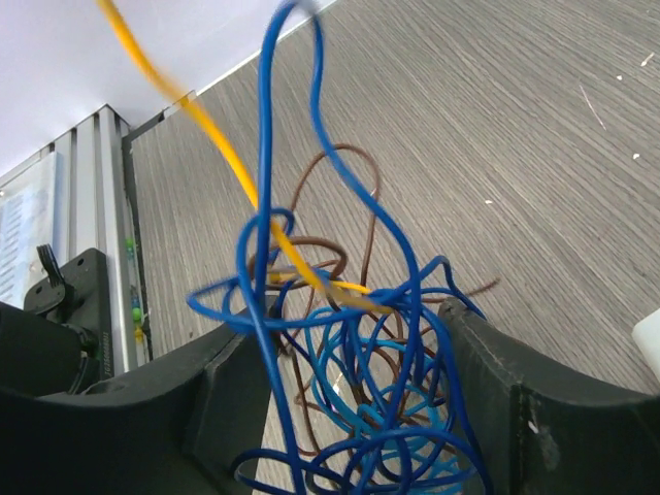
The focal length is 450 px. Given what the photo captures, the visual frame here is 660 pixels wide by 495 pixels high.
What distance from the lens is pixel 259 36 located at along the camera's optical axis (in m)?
0.493

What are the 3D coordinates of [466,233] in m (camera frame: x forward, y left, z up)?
(0.226, -0.071, 0.007)

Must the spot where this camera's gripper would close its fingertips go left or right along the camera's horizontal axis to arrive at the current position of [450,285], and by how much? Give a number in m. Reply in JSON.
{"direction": "right", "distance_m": 0.050}

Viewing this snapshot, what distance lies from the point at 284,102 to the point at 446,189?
170 millimetres

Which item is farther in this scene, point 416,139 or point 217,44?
point 217,44

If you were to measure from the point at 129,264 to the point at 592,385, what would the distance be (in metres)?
0.332

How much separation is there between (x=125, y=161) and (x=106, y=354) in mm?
208

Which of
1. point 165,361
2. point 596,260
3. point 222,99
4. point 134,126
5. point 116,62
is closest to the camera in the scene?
point 165,361

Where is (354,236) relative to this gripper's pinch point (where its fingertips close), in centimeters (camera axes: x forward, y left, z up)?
(10.9, -0.6, 2.6)

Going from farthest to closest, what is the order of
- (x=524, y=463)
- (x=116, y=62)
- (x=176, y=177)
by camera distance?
1. (x=116, y=62)
2. (x=176, y=177)
3. (x=524, y=463)

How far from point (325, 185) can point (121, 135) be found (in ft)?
0.989

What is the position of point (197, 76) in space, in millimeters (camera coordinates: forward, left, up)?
(503, 144, 188)

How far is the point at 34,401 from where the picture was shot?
0.044 m

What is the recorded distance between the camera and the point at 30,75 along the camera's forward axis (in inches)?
17.86

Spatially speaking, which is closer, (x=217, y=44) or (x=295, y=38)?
(x=295, y=38)

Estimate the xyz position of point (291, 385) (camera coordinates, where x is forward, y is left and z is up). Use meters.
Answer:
(0.228, 0.019, -0.070)

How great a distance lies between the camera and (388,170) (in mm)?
272

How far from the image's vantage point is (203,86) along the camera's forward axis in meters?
0.512

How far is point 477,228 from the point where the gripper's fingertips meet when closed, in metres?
0.106

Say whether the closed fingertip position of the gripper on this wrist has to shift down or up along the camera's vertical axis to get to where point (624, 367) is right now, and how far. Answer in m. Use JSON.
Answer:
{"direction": "down", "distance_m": 0.027}

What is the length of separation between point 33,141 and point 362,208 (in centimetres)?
41.6

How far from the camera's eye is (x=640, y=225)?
18.8 cm

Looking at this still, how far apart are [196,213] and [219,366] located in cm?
25.9

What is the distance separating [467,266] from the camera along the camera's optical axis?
0.710ft

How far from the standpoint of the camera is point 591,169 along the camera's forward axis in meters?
0.213

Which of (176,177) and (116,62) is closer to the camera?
(176,177)

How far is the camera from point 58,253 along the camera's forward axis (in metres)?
0.383
